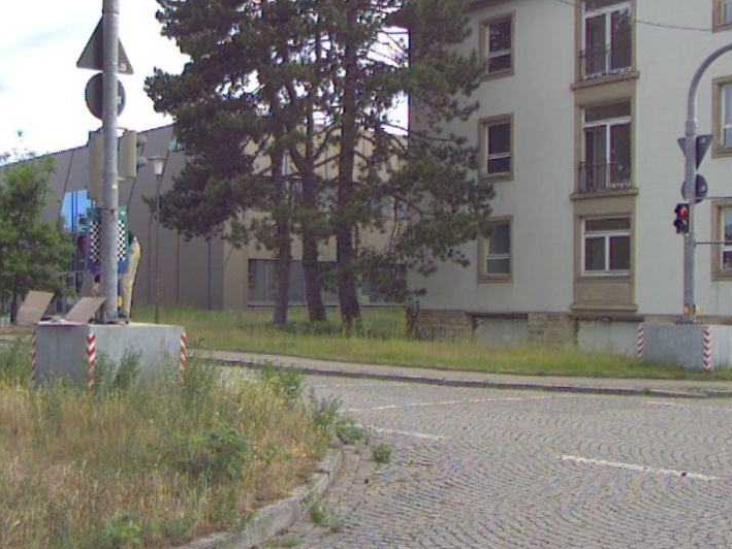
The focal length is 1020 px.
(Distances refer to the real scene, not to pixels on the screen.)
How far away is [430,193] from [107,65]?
75.4 ft

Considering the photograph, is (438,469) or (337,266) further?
(337,266)

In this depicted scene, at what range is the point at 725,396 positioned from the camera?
54.2ft

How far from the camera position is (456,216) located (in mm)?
33287

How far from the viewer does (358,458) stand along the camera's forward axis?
9.44 meters

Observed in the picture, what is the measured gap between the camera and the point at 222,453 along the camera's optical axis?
24.0 feet

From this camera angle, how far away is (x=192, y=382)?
1016cm

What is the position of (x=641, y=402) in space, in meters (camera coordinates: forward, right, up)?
(15.03, 3.67, -1.70)

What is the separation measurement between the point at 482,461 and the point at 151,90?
29.0 m

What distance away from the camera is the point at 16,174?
3828cm

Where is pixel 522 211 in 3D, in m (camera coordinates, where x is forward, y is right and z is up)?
(36.91, 5.19, 2.08)

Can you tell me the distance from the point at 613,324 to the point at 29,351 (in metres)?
25.4

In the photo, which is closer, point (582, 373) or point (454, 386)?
point (454, 386)

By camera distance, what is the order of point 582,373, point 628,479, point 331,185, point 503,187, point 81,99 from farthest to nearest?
1. point 503,187
2. point 331,185
3. point 582,373
4. point 81,99
5. point 628,479

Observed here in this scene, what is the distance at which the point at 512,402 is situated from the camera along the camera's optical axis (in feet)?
47.0

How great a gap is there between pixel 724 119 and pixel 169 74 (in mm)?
17133

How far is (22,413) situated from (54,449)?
1.72m

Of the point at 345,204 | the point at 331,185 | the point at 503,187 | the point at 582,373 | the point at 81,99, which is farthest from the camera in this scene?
the point at 503,187

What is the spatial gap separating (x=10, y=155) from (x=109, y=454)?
35196 millimetres

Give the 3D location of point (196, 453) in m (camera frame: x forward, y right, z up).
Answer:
(7.47, -1.26, -1.28)

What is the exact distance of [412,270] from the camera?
40432 mm

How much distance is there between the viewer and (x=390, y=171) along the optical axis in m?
32.6

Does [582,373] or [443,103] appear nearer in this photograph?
[582,373]
